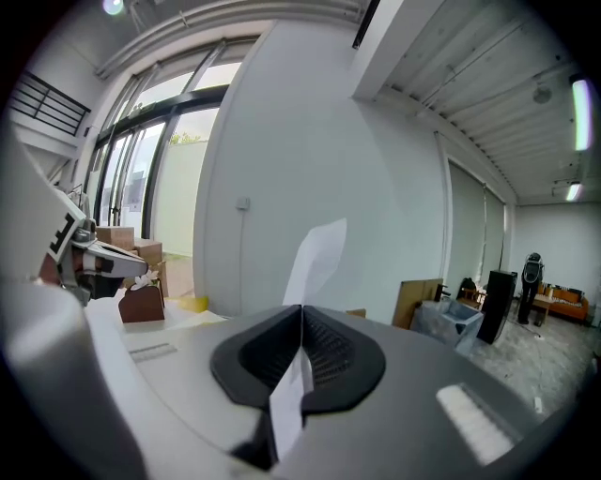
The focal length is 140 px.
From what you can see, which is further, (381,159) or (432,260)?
(432,260)

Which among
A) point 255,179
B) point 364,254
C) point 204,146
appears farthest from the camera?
point 204,146

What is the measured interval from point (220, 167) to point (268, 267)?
834 millimetres

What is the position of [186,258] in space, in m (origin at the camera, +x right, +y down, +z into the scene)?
(-1.221, 0.219, 1.240)

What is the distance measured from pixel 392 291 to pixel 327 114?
1614 millimetres

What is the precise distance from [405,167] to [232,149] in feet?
4.82

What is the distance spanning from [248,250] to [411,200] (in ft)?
4.67

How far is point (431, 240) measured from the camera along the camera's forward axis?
3.633 ft

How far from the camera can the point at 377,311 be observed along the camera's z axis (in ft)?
3.53

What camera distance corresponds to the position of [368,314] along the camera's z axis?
3.498 ft

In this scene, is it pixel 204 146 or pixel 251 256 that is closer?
pixel 251 256

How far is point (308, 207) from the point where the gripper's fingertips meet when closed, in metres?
0.92

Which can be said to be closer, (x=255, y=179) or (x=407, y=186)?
(x=255, y=179)

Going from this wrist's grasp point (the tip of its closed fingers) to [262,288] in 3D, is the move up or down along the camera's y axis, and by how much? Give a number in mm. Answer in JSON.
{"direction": "down", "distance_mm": 318}

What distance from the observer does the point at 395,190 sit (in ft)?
3.42

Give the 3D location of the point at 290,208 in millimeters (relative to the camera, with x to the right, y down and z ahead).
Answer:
(-84, -202, 974)

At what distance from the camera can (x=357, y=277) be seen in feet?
3.41

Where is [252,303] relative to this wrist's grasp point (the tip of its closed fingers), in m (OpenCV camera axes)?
(-0.373, 0.443, 0.871)

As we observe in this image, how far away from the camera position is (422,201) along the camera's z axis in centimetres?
107.7

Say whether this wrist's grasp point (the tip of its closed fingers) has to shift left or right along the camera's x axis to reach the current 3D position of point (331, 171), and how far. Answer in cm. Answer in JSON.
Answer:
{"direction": "right", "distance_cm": 22.4}

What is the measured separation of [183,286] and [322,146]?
193.9cm

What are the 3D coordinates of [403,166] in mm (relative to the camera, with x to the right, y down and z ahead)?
(904, -641, 1042)

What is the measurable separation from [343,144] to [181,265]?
1.94 meters

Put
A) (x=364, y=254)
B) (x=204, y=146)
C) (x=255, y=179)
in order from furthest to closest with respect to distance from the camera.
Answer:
(x=204, y=146) → (x=364, y=254) → (x=255, y=179)

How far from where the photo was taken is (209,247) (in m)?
0.93

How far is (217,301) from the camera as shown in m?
0.95

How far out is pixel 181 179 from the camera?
3.910ft
